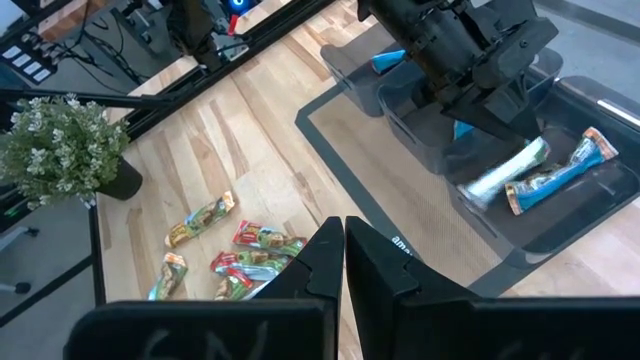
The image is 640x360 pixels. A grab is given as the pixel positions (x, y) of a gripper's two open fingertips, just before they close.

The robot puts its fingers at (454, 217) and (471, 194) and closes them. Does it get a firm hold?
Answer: Yes

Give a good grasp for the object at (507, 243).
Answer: [[478, 241], [495, 220]]

